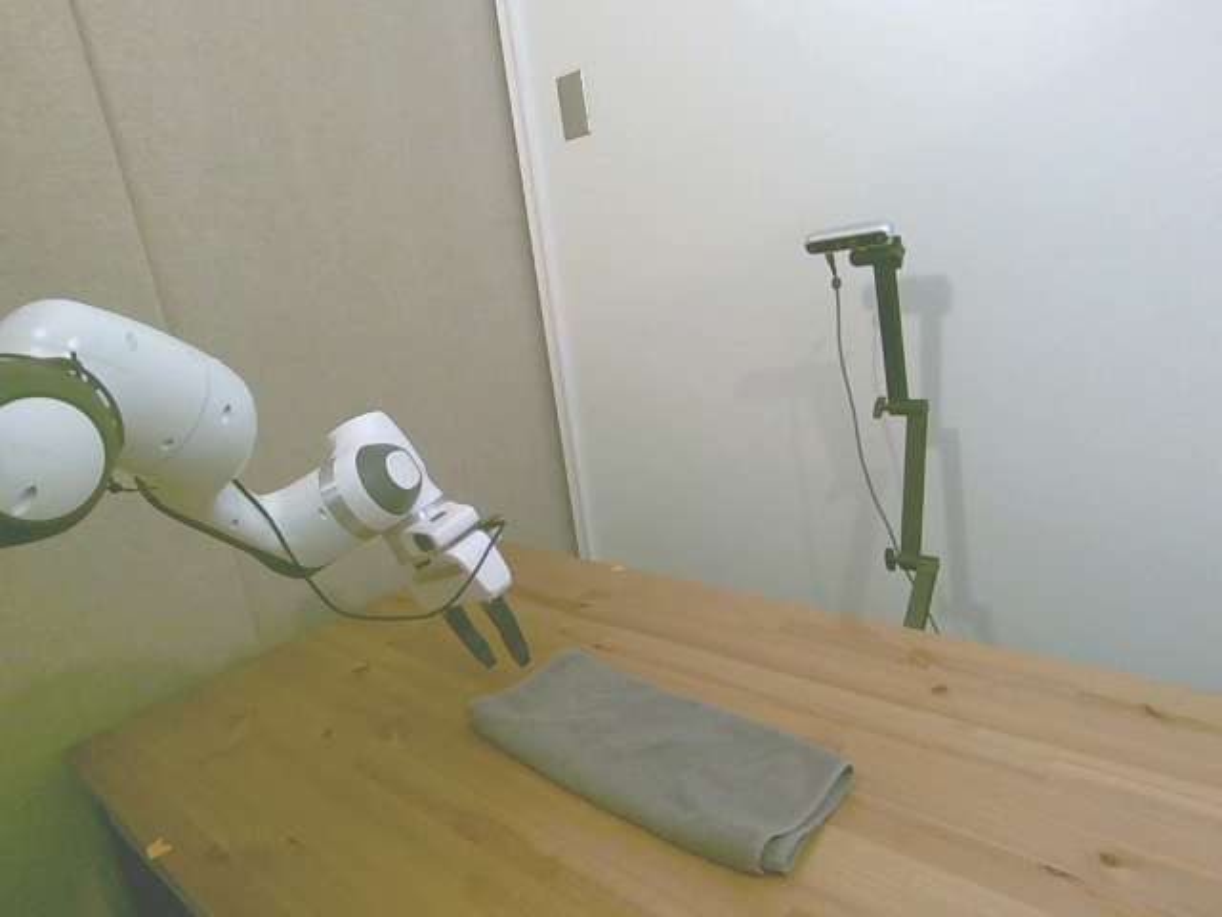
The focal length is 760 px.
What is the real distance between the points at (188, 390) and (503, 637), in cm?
46.2
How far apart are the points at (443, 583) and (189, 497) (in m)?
0.336
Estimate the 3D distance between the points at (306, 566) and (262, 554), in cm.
4.6
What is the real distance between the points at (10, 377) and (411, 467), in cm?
43.9
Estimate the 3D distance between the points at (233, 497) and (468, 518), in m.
0.242
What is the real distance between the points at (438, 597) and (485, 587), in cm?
12.8
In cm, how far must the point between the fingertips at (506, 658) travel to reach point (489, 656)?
4.1
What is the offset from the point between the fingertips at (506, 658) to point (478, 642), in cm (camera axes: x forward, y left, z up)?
2.5, 4.0, 1.3
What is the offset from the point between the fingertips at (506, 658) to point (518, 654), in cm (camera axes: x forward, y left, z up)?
-4.3, -2.0, 1.6
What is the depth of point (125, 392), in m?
0.519
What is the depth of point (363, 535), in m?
0.798
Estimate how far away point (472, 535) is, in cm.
85.8
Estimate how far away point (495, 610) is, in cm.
88.4
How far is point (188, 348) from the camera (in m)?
0.580
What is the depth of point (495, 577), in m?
0.849
